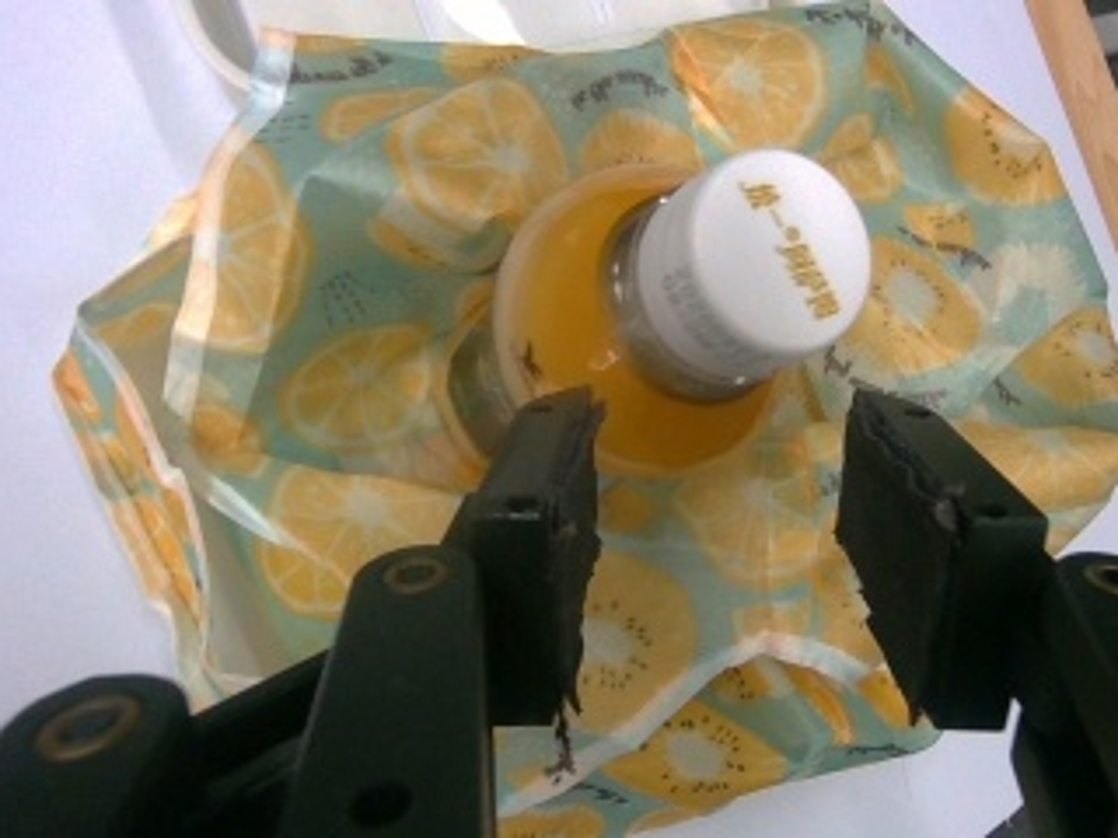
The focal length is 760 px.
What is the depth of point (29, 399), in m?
0.21
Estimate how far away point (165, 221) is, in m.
0.22
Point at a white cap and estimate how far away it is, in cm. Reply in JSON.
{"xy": [752, 249], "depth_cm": 10.2}
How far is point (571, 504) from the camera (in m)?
0.08
